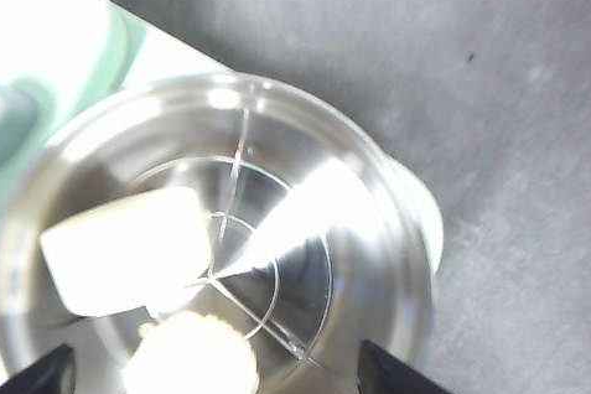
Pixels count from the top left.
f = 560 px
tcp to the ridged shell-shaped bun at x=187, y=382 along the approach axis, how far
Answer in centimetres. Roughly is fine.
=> 8
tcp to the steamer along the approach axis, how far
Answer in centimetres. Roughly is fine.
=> 8
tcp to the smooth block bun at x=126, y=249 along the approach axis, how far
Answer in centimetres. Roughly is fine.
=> 8
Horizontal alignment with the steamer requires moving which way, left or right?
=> right
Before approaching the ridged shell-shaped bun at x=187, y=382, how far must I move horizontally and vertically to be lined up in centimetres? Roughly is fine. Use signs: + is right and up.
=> [-1, -6]
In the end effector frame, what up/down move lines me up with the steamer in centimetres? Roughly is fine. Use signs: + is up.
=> 2
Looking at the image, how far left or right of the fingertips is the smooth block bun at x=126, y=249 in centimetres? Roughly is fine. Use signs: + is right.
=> -3
